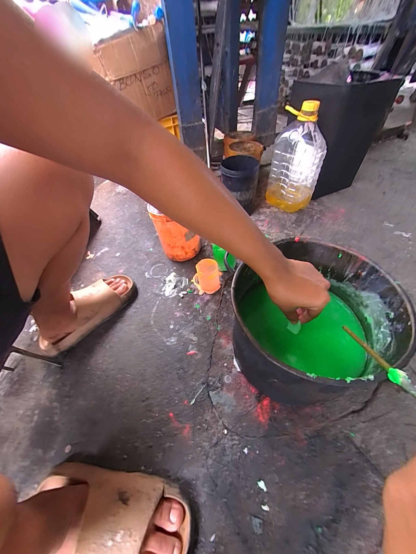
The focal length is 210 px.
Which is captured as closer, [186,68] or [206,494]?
[206,494]

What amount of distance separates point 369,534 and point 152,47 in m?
1.261

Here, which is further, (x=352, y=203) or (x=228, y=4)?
(x=352, y=203)

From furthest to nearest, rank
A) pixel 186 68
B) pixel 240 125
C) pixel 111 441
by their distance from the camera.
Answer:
pixel 240 125, pixel 186 68, pixel 111 441

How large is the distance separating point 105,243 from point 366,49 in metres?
1.570

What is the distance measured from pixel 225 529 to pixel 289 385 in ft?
0.793

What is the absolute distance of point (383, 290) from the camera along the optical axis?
1.159ft

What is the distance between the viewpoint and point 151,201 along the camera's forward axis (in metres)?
0.279

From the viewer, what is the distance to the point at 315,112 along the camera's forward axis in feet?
2.047

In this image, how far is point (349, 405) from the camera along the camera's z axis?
0.414 m

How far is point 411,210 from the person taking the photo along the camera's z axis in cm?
78.3

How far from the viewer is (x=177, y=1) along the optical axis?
598mm

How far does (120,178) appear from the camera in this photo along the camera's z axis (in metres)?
0.249

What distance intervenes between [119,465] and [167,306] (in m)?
0.337

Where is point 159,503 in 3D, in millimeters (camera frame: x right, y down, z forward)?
(-78, 361, 336)

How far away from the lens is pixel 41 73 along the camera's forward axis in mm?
159

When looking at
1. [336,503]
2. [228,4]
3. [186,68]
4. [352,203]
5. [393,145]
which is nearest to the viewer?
[336,503]

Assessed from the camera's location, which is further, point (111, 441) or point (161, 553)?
point (111, 441)

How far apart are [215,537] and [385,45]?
179.6 centimetres

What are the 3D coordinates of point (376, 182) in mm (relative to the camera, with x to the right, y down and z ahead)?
(733, -408, 916)

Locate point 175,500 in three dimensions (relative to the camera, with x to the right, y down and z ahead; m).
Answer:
(-0.052, 0.360, 0.340)

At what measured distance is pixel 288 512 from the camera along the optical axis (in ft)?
1.083

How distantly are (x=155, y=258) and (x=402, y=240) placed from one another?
31.94 inches
